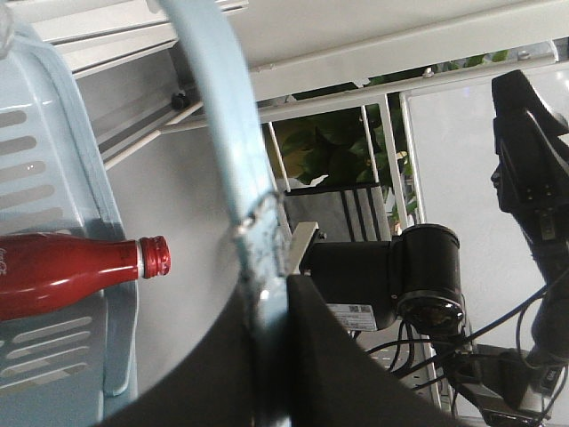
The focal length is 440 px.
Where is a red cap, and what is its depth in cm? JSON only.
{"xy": [155, 246], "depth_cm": 29.1}
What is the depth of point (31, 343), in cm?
28.2
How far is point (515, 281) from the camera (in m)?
1.235
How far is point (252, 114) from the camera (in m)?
0.085
